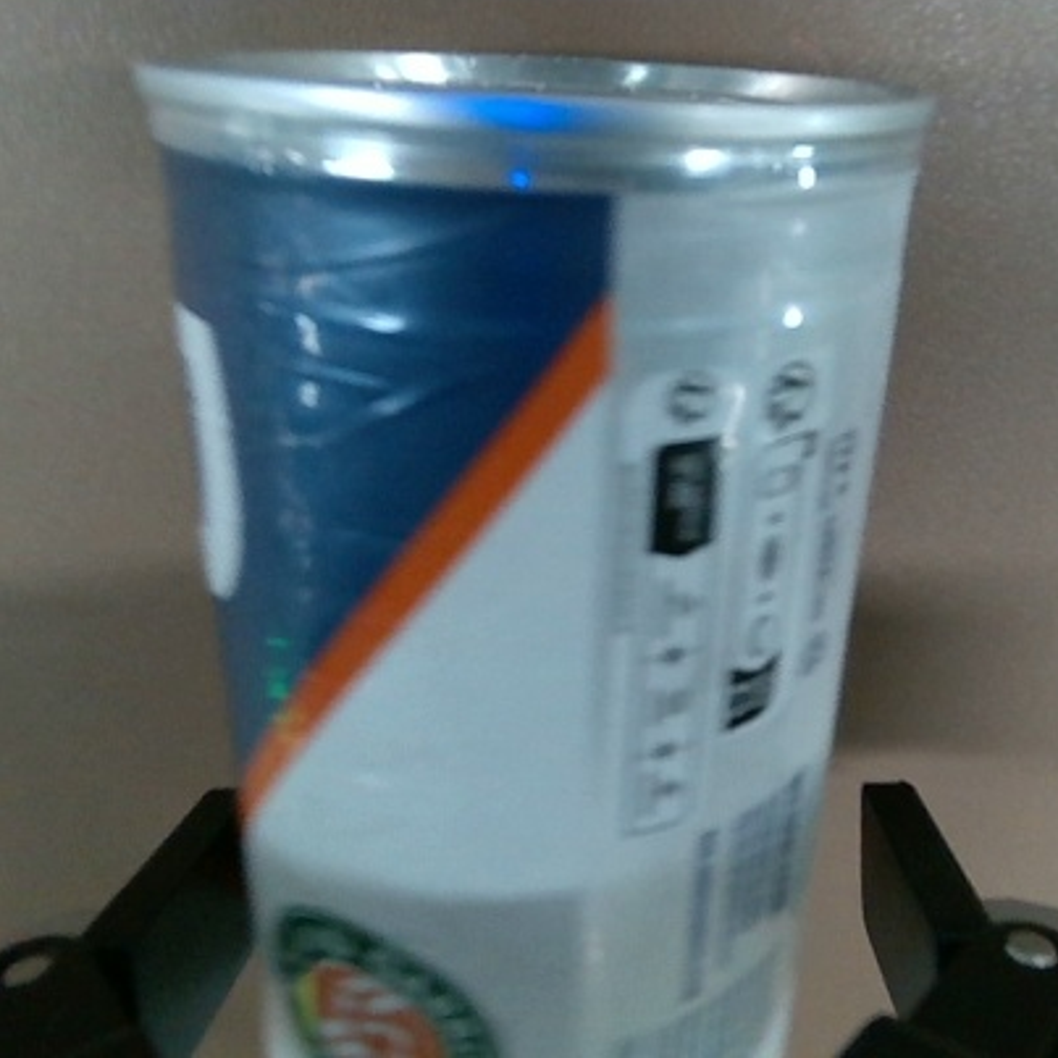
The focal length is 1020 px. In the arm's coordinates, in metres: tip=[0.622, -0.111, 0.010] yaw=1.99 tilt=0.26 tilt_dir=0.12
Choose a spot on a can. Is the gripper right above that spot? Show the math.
Can: pixel (544, 563)
Where the gripper would land: (575, 734)
Gap right in the picture: about 0.006 m (measured parallel to the ground, though from here the point appears left of the landing spot)
Gap up in the picture: about 0.068 m
Picture right, in the arm's axes = (cos(yaw), sin(yaw)) = (cos(1.99), sin(1.99)) = (-0.407, 0.913)
Picture up, in the arm's axes = (-sin(yaw), cos(yaw)) = (-0.913, -0.407)
Move = gap right * picture right + gap up * picture up = 0.006 * (-0.407, 0.913) + 0.068 * (-0.913, -0.407) = (-0.065, -0.022) m
Goal = tip + move = (0.622, -0.111) + (-0.065, -0.022) = (0.557, -0.133) m
Distance to move = sqrt((-0.065)^2 + (-0.022)^2) = 0.069 m
Lined up (within 0.02 m)? 0.069 >= 0.02, so no
